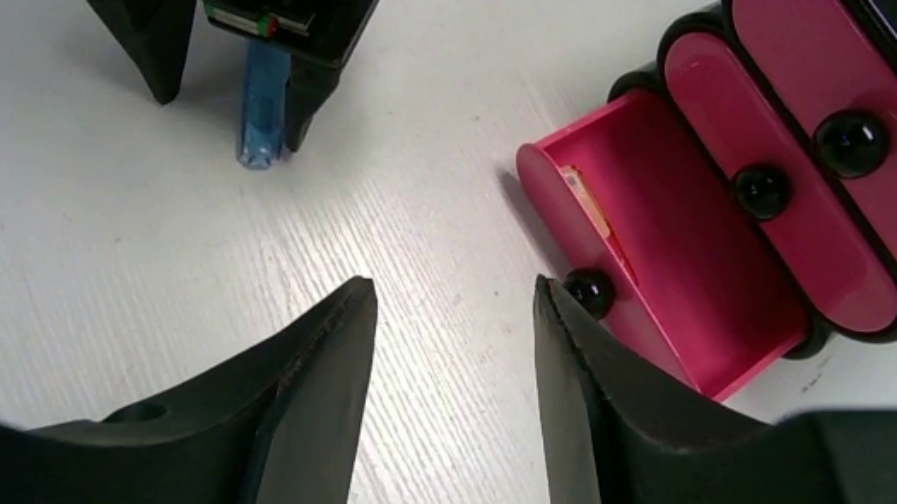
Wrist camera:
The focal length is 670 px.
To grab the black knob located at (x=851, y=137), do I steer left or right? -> Right.
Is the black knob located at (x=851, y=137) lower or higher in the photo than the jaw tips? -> Higher.
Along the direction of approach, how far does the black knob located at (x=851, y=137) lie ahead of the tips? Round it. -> About 0.12 m.
